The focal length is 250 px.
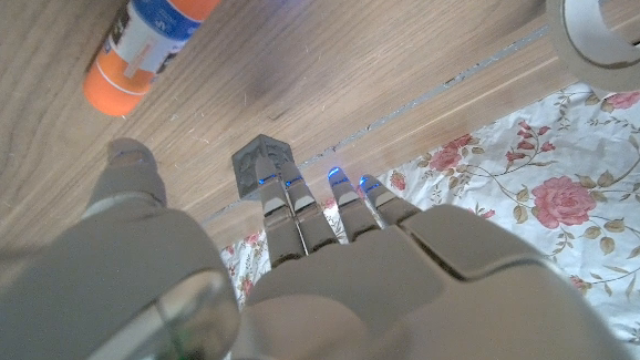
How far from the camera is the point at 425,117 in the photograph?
0.389 m

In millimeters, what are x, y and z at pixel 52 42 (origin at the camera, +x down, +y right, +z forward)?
(-70, -148, 140)

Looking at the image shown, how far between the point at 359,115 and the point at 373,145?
11.4 cm

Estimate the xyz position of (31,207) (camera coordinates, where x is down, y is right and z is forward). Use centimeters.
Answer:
(2.8, -31.5, 27.1)

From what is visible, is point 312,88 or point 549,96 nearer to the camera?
point 312,88

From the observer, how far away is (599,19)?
204 millimetres

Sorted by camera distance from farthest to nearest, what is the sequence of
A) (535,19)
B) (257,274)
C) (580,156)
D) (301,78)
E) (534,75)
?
(257,274), (580,156), (534,75), (535,19), (301,78)

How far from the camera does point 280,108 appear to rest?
0.253m

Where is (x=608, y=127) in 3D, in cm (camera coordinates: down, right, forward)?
(-8.2, 49.8, 43.1)

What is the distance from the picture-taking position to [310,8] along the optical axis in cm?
17.0

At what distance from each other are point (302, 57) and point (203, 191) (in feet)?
0.839

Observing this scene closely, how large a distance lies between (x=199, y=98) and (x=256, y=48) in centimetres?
6.5

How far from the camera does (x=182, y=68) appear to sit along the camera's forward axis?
179 millimetres

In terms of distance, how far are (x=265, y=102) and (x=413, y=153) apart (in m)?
0.387

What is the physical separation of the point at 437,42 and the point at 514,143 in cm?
36.4

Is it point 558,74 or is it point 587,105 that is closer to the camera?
point 558,74

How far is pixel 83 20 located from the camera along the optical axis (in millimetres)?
136

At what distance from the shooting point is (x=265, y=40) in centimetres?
18.0

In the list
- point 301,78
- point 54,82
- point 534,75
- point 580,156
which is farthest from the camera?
point 580,156

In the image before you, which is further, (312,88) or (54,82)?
(312,88)

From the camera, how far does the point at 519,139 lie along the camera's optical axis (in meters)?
0.483

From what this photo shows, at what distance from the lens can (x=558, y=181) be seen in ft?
1.407

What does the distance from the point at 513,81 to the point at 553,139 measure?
182 mm
